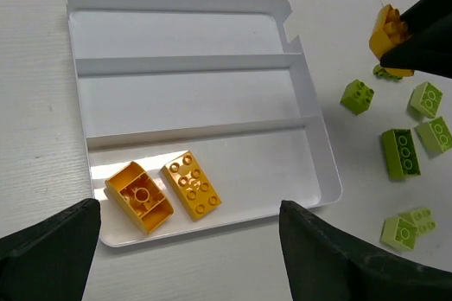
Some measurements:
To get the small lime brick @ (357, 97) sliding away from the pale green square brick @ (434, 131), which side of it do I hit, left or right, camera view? Right.
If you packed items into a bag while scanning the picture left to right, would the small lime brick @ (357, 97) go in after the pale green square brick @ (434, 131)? No.
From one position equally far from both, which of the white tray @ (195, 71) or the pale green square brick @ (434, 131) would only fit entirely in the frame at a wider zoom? The white tray.
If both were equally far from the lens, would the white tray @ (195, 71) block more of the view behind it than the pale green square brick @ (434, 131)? Yes.
